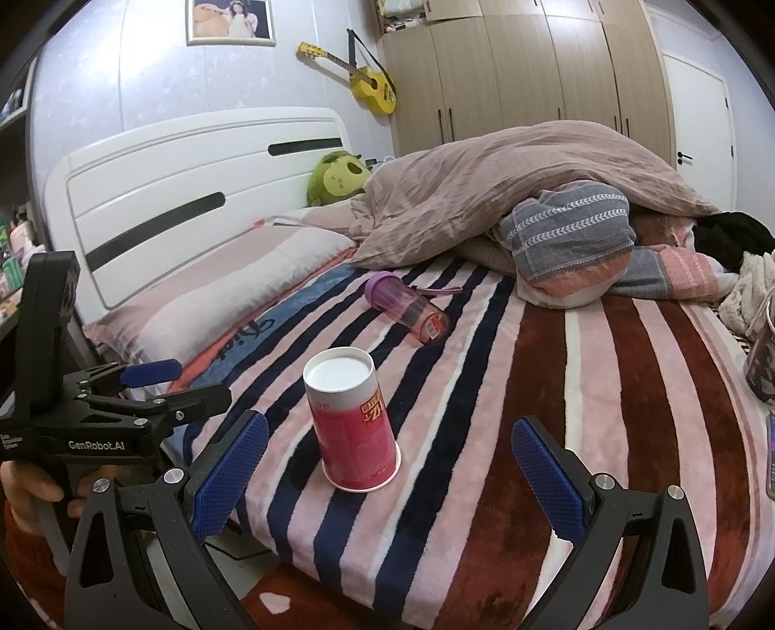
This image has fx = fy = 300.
Between the white headboard seen at x=240, y=167 and the cup seen at x=359, y=447, the lens is nearest to the cup.
A gripper closing on the cup seen at x=359, y=447 needs an opening of about 60 millimetres.
The estimated distance from the green plush toy seen at x=340, y=176 to the striped blanket seen at x=639, y=385 is 1276 millimetres.
